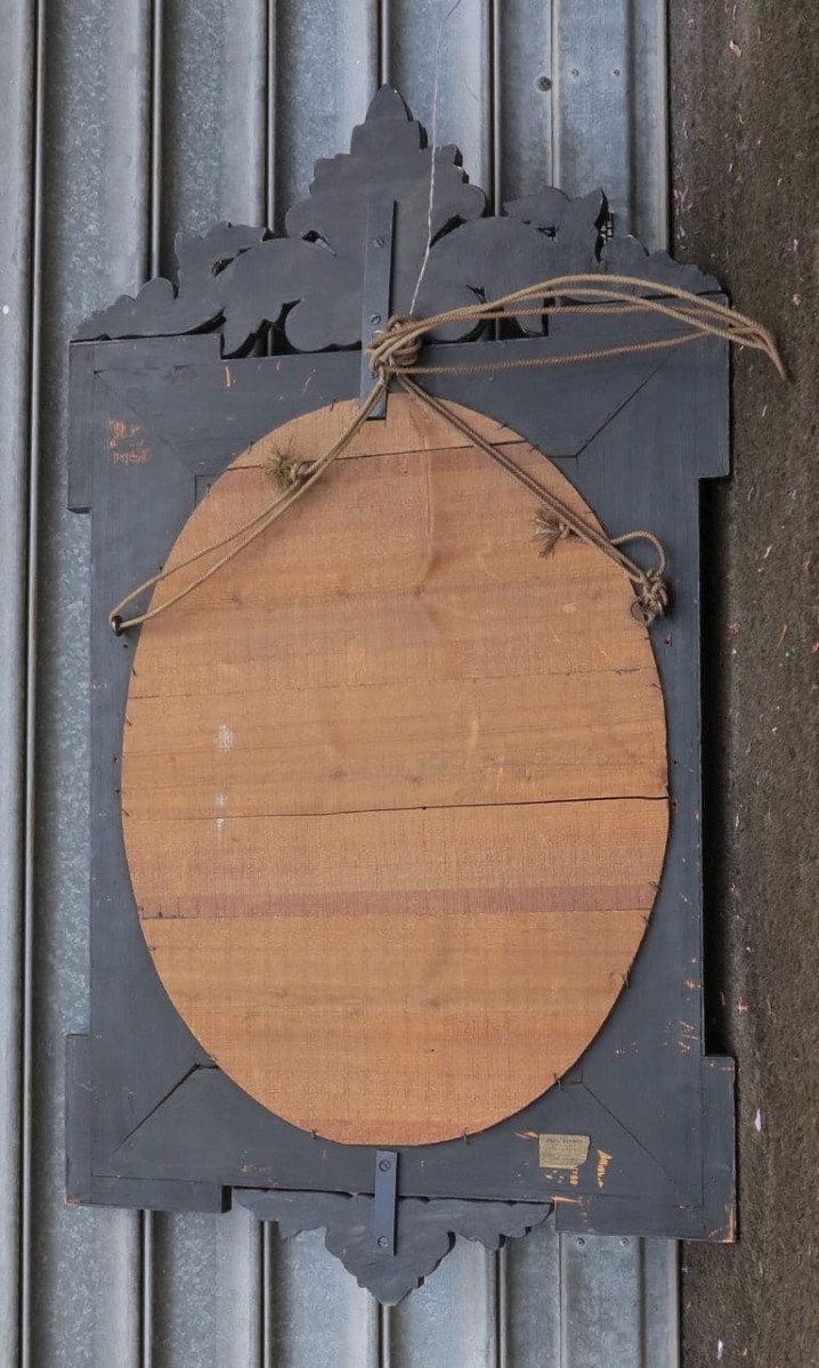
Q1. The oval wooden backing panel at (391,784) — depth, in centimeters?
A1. 171.3 centimeters

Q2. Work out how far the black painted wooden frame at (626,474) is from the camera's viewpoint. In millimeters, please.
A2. 1688 millimeters

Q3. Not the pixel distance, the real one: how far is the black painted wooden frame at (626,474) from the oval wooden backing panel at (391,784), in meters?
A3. 0.301 meters

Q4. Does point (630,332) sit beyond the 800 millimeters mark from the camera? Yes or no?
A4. yes

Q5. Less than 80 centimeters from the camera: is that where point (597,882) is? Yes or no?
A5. no

